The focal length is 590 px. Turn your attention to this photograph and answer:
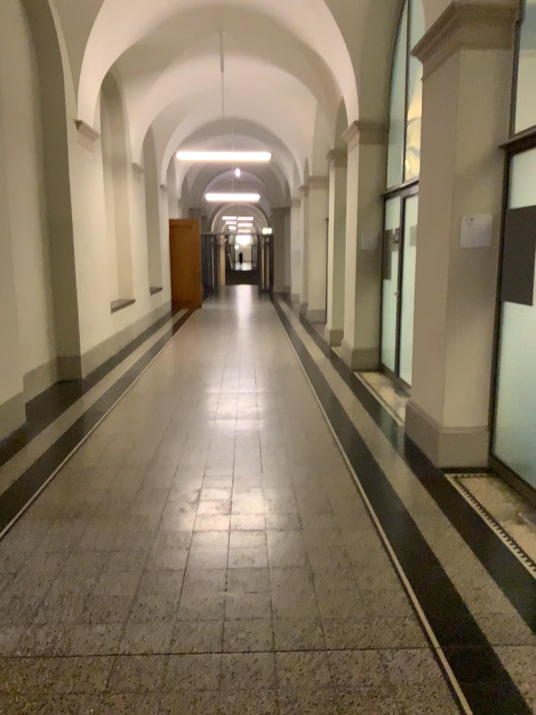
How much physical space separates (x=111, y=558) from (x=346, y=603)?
118 cm

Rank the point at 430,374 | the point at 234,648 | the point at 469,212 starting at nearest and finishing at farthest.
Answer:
the point at 234,648, the point at 469,212, the point at 430,374

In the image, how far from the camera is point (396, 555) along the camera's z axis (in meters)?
2.98

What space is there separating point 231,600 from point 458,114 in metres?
3.25

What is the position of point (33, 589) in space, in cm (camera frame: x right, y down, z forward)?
(-107, 106, 270)

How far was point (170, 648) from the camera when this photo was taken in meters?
2.30

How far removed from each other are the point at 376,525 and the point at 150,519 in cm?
128

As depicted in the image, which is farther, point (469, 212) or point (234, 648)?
point (469, 212)

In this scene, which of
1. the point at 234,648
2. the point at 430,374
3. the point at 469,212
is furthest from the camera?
the point at 430,374

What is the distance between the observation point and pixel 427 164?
13.5 feet

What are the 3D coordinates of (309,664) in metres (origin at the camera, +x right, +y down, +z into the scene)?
(0.15, 1.15, 2.21)

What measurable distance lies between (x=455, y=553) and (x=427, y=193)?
2.41 metres

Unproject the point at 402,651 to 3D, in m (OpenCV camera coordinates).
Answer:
(0.51, 1.13, 2.28)

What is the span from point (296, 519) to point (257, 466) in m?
0.86

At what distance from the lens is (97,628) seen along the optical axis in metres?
2.42

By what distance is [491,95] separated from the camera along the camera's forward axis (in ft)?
12.7

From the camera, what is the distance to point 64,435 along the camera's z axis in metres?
4.93

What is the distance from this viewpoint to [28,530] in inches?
128

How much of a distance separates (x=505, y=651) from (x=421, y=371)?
235cm

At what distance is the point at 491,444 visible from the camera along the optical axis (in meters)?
4.33

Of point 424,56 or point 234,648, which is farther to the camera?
point 424,56

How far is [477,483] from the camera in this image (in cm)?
391
